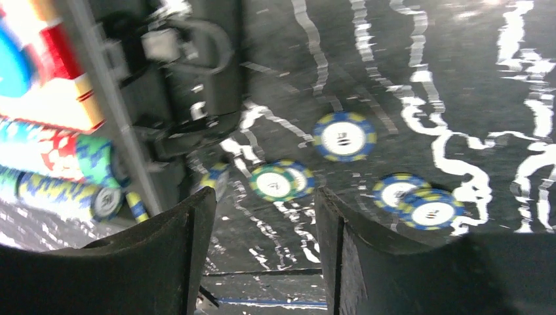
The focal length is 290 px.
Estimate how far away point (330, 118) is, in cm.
18.7
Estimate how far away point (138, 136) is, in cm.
17.2
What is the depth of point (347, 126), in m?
0.19
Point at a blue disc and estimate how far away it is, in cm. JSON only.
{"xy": [431, 208], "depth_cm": 20.3}
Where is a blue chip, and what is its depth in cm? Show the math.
Location: (344, 132)
Edge pixels: (314, 137), (376, 137)
Size in pixels = 376 − 314 = 62 px
Actual size ≈ 4.1 cm
Distance = focal length × actual size ÷ size in pixels = 290 × 4.1 ÷ 62 = 19.2 cm
